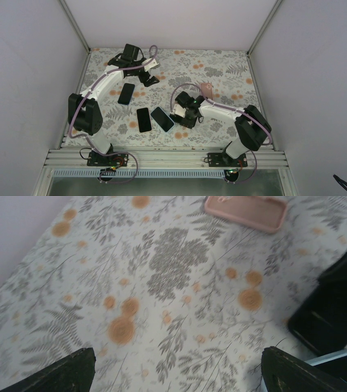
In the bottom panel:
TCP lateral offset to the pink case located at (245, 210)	right: 0.138 meters
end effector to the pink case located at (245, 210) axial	0.321 meters
